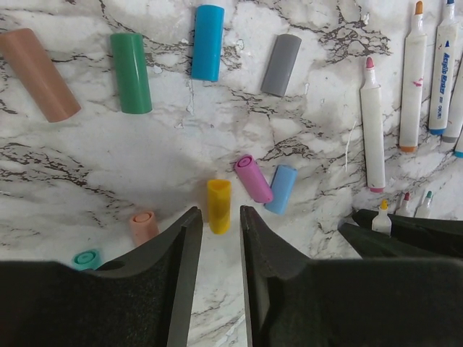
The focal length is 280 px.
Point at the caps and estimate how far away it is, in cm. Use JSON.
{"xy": [281, 65], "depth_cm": 14.5}
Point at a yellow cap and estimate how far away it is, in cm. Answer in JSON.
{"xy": [218, 195], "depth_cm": 15.1}
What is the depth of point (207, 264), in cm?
18.0
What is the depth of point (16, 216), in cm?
11.6
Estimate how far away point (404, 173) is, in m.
0.265
